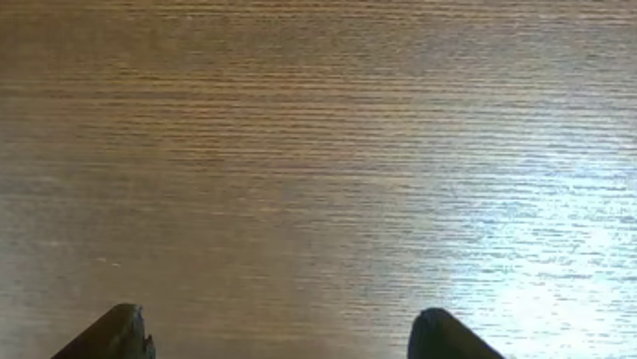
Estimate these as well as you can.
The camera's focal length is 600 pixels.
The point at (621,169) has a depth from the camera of 24 cm.
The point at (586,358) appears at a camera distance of 27 cm.
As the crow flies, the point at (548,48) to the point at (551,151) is 4 cm.
